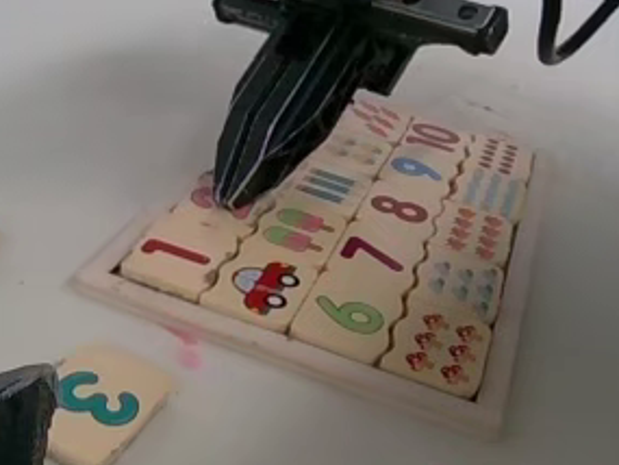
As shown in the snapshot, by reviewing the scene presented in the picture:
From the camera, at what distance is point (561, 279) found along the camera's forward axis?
0.308 meters

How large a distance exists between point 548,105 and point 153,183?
0.783 ft

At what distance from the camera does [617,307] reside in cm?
29.9

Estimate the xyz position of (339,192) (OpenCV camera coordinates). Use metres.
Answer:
(0.011, -0.014, 0.321)

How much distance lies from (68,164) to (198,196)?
5.0cm

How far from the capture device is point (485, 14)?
0.880ft

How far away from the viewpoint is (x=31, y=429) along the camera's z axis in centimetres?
9.1

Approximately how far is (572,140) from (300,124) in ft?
0.615

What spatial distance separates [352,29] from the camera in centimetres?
28.5

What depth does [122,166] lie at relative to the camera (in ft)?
1.014

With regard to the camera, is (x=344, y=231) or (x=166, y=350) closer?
(x=166, y=350)

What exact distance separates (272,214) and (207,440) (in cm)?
10.8

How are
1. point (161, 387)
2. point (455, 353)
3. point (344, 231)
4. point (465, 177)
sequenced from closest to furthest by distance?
point (161, 387) < point (455, 353) < point (344, 231) < point (465, 177)

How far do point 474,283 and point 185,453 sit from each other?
124mm

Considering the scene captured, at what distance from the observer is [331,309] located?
256 millimetres

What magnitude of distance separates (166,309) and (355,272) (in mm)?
65

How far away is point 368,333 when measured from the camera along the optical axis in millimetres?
250

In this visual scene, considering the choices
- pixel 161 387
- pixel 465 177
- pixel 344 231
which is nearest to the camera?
pixel 161 387

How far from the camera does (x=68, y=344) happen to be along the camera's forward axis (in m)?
0.225

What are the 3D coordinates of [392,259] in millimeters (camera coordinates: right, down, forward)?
(27, 9, 287)

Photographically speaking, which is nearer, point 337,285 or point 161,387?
point 161,387

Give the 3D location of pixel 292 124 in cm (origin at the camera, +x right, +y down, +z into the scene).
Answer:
(-0.6, -3.5, 28.4)

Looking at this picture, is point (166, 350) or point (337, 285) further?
point (337, 285)
